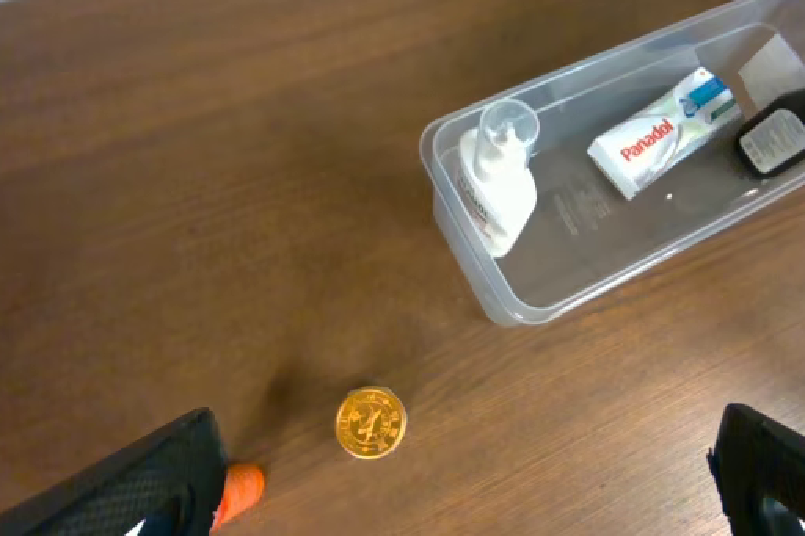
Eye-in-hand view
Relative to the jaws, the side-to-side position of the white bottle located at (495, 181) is 0.5 inches right.
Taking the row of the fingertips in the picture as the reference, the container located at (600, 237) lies above it.
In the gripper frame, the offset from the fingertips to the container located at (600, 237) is 3.9 inches right, 3.5 inches down and 11.4 inches forward.
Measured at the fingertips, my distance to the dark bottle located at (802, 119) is 15.3 inches.
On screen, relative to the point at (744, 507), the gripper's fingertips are higher.
